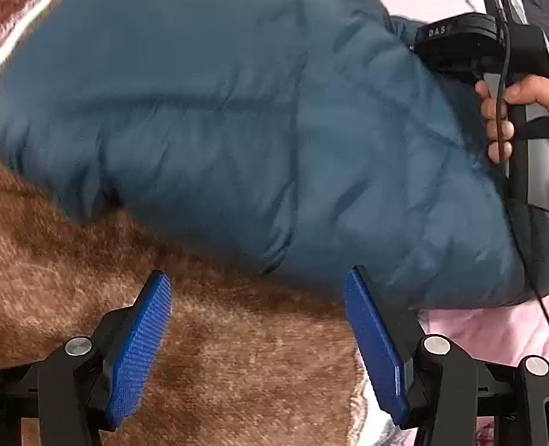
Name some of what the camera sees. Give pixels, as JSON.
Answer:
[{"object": "jacket", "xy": [239, 105]}]

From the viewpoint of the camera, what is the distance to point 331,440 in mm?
209

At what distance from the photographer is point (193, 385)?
179 millimetres

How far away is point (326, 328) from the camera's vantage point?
0.757ft

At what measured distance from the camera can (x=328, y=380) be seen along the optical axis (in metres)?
0.220

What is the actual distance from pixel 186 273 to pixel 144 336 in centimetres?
10.6

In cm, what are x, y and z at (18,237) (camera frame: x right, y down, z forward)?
(-13.1, 1.0, 15.5)

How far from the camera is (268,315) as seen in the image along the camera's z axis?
0.703 feet

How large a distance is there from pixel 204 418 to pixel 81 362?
0.131 meters

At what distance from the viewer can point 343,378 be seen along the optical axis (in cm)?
22.5

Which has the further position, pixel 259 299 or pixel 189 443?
pixel 259 299

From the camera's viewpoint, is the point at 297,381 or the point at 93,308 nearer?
the point at 93,308

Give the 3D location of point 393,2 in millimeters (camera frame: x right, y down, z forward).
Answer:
(178, -315, 441)

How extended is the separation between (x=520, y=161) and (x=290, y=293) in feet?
0.629

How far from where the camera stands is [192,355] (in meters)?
0.185

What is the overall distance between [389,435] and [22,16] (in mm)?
412

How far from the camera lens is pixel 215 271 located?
20.6 centimetres

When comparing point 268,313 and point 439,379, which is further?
point 268,313
